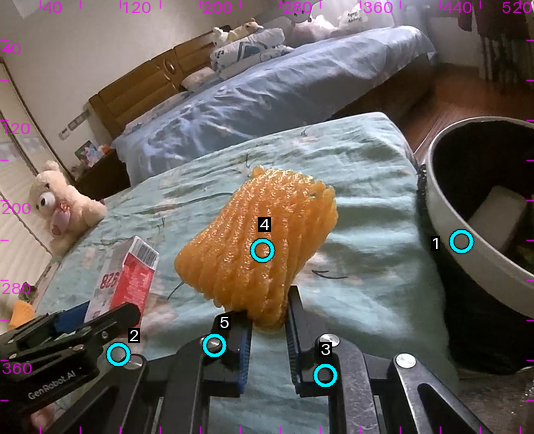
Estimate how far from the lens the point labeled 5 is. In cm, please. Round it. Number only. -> 7
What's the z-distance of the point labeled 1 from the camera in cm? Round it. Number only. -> 11
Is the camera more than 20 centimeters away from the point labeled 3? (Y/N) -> N
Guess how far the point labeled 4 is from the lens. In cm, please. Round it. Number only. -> 10
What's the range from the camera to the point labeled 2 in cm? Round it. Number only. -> 19
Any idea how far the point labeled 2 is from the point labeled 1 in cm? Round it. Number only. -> 29
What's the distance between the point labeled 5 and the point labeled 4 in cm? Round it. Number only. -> 4
